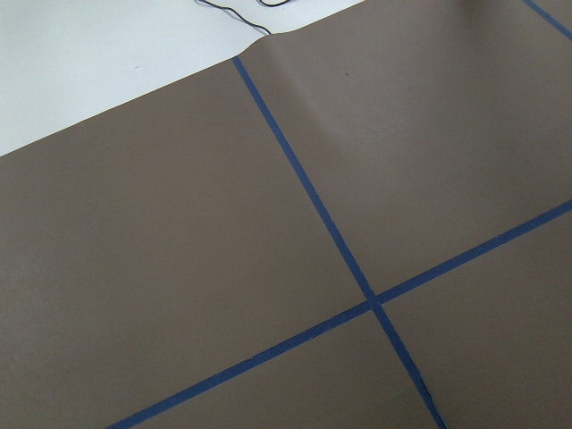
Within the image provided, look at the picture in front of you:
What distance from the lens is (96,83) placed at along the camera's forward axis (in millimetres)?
758

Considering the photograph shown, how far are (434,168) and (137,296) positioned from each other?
35.8 cm

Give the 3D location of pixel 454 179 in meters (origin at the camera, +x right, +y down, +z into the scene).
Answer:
(0.186, -0.042, 0.461)

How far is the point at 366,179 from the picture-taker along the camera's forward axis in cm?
47.6

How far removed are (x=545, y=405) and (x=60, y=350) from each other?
463 millimetres

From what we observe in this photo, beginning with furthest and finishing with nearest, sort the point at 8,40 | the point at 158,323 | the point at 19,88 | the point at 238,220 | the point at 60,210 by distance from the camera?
the point at 8,40 → the point at 19,88 → the point at 60,210 → the point at 238,220 → the point at 158,323

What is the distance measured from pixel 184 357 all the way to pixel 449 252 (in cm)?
28.6

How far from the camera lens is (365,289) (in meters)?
0.42

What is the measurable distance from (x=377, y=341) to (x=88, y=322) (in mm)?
300

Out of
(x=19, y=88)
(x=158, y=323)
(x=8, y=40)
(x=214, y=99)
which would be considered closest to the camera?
(x=158, y=323)

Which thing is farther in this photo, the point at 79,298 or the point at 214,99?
the point at 214,99

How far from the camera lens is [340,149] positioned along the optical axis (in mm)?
499

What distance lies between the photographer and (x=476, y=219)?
1.431ft

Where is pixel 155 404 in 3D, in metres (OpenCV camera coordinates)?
(-0.125, 0.178, 0.395)

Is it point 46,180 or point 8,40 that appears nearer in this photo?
point 46,180

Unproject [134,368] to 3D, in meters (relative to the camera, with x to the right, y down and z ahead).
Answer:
(-0.151, 0.151, 0.413)

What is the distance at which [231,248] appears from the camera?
18.05 inches

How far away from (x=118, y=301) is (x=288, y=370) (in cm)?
19.8

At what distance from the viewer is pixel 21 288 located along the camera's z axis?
47.1cm

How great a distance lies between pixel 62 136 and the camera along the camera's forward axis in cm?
56.8

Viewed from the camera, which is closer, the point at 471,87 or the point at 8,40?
the point at 471,87

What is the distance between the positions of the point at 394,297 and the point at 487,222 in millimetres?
128

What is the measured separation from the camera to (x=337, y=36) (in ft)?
1.92
